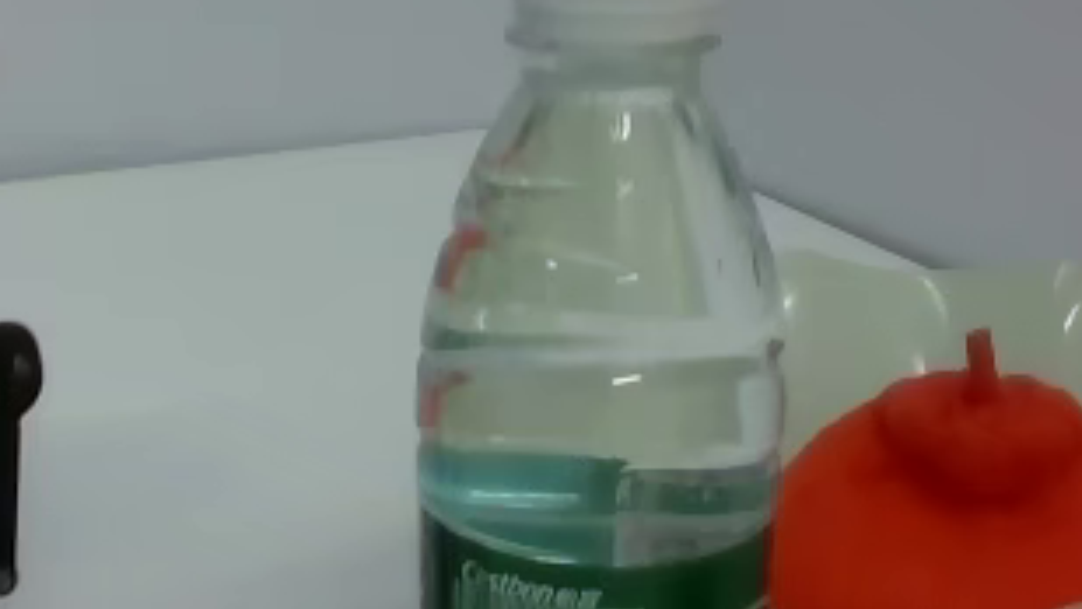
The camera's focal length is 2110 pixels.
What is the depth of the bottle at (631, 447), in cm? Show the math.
Real size ~ 5.6 cm
Edges: (421, 446), (775, 449)
Size in pixels = sqrt((775 - 421)**2 + (449 - 446)**2) = 354 px
Distance from the camera = focal length * real size / size in pixels = 2110 * 5.6 / 354 = 33.4 cm
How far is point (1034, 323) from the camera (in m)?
0.542
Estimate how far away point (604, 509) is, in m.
0.327
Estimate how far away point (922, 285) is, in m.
0.547
